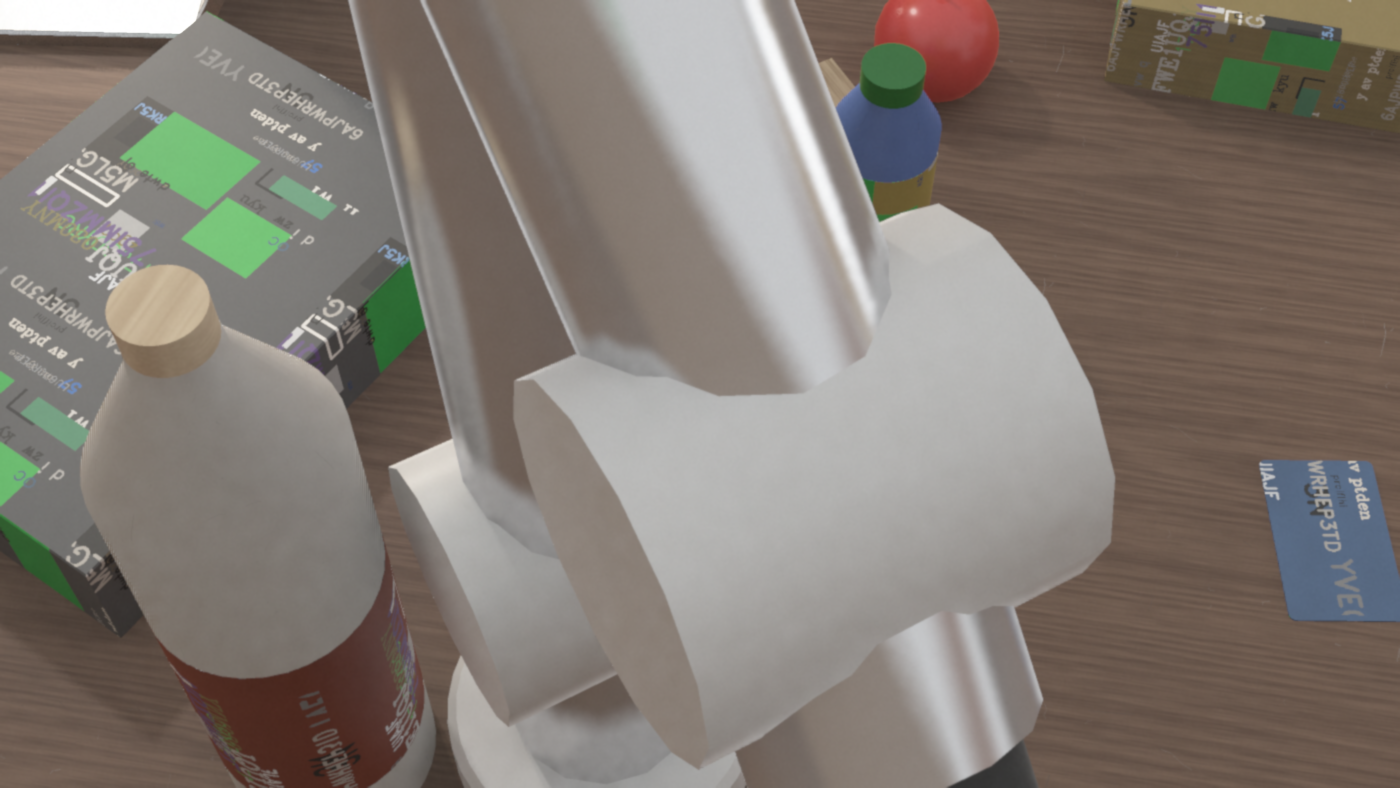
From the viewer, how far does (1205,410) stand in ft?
2.899

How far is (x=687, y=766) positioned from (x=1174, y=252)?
0.393 metres

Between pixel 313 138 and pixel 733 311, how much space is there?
0.571 metres

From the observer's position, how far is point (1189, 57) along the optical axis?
38.62 inches

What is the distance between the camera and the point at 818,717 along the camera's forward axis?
1.343 feet

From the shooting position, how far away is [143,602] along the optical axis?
60.8 centimetres

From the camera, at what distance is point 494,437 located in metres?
0.548

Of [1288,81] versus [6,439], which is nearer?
[6,439]

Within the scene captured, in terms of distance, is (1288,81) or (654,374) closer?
(654,374)

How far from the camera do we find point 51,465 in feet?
2.614

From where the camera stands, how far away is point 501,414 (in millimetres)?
535

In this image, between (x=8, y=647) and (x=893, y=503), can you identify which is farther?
(x=8, y=647)

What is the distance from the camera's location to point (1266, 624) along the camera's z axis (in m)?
0.817

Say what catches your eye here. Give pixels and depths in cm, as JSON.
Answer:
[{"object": "bottle", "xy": [254, 546], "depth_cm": 56.8}, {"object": "box", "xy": [211, 202], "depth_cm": 88.4}]

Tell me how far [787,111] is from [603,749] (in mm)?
383

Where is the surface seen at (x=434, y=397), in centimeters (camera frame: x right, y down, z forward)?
(-13.0, 0.2, 88.8)

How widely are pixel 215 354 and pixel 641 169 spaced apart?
212 mm

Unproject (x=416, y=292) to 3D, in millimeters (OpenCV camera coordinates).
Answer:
(-139, -50, 885)
